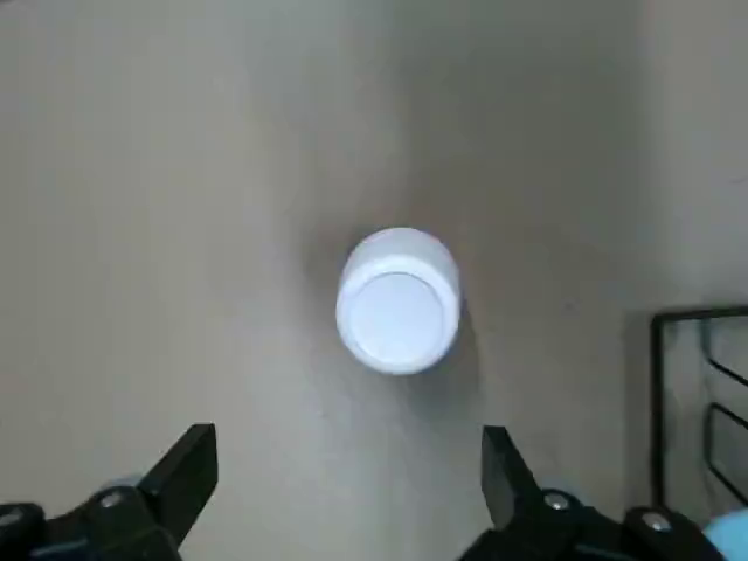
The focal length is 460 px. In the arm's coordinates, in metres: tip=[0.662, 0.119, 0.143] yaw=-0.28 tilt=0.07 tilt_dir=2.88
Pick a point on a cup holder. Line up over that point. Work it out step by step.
Cup holder: at (658, 409)
Where the gripper would land: (381, 337)
Gap right in the picture ≈ 0.177 m
Gap up in the picture ≈ -0.047 m
Picture right, in the arm's axes = (cos(yaw), sin(yaw)) = (cos(-0.28), sin(-0.28)) = (0.961, -0.276)
Picture up, in the arm's axes = (-sin(yaw), cos(yaw)) = (0.276, 0.961)
Move = gap right * picture right + gap up * picture up = 0.177 * (0.961, -0.276) + (-0.047) * (0.276, 0.961) = (0.157, -0.094) m
Target = tip + move = (0.662, 0.119) + (0.157, -0.094) = (0.819, 0.025) m
Length of the move = sqrt(0.157^2 + (-0.094)^2) = 0.183 m
Lined up to begin with (within 0.02 m)? 0.183 >= 0.02, so no
